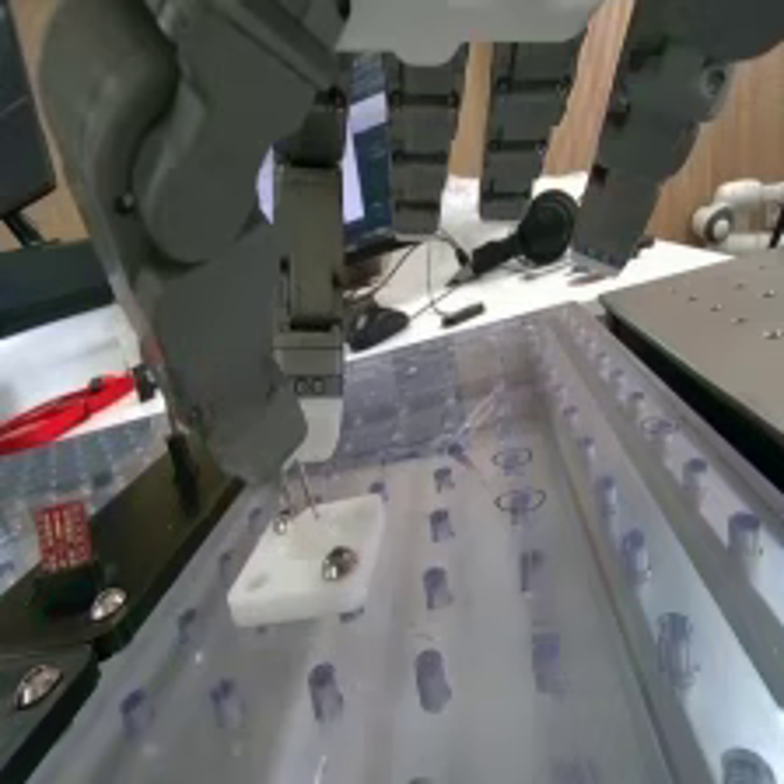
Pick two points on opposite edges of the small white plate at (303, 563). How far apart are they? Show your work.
Actual size ≈ 4.1 cm
Edge pixels: (240, 576), (378, 549)
Size in pixels = √((378 - 240)² + (576 - 549)²) = 141 px
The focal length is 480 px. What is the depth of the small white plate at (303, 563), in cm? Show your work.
Distance = focal length × actual size / size in pixels = 480 × 4.1 / 141 = 14.0 cm
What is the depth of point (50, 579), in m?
0.161
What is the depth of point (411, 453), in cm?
20.2
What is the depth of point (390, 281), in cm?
116.1
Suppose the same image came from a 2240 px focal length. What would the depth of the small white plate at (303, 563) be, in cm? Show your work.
Distance = focal length × actual size / size in pixels = 2240 × 4.1 / 141 = 65.1 cm
